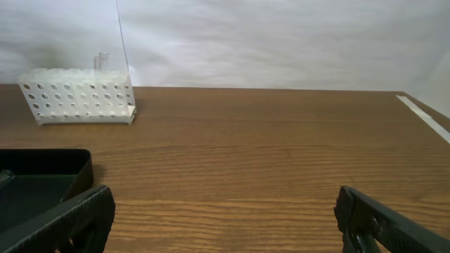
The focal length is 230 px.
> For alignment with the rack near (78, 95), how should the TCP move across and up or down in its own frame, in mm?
Shift 279 millimeters left and 74 millimeters down.
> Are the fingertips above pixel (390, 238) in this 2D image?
Yes.
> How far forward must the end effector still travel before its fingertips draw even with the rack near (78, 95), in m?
Approx. 0.329 meters.
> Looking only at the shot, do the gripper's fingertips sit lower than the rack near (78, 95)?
Yes.
